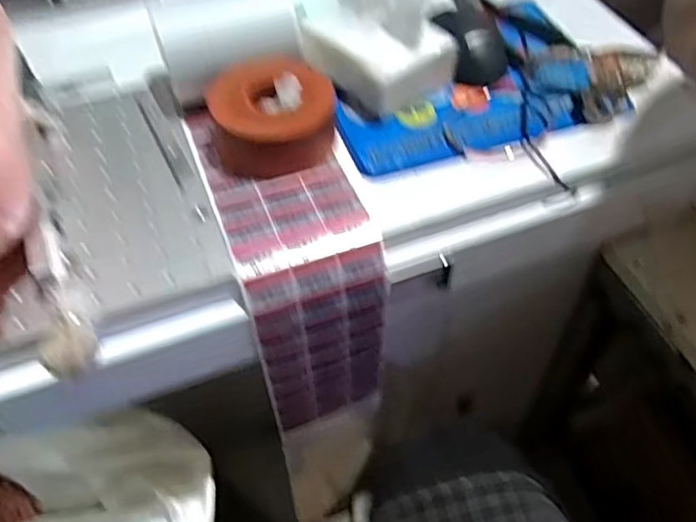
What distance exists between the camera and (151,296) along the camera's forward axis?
43.3cm

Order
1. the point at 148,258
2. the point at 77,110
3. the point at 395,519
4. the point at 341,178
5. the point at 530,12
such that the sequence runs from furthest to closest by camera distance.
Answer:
the point at 530,12, the point at 77,110, the point at 341,178, the point at 148,258, the point at 395,519

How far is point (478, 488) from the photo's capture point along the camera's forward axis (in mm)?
403

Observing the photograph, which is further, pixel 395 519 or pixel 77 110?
pixel 77 110

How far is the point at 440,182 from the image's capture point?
0.500 meters

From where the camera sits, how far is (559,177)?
497mm

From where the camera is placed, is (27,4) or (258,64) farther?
(27,4)

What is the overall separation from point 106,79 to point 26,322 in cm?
27.2

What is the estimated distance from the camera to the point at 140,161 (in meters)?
0.511

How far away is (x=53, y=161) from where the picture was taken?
51.2cm

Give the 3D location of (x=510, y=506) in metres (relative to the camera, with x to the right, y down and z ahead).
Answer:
(0.108, 0.163, 0.399)

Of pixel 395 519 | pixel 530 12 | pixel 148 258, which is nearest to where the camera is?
pixel 395 519

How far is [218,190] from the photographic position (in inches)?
19.75

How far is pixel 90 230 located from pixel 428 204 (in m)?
0.254

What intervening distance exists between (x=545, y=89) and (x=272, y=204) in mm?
269

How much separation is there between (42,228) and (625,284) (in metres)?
0.496

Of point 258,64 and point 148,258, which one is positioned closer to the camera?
point 148,258

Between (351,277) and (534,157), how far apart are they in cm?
18.1

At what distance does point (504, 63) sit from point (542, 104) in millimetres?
61

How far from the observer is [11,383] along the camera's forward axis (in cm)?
43.2

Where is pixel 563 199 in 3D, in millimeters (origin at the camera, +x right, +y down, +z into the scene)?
(177, -50, 511)

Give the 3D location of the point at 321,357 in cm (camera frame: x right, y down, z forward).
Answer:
(-2.2, 8.2, 51.8)

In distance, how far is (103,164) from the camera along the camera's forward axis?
513mm
